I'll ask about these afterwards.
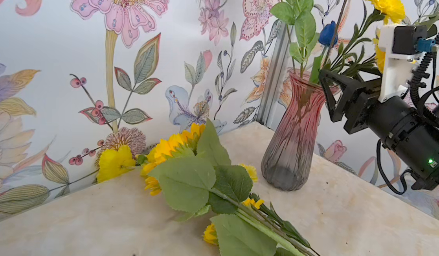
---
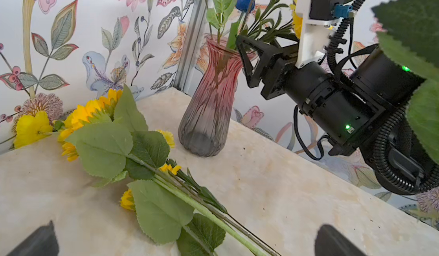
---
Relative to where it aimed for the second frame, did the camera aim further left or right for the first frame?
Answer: left
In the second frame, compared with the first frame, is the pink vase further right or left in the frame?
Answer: left
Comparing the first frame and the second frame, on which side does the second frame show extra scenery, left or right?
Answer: right
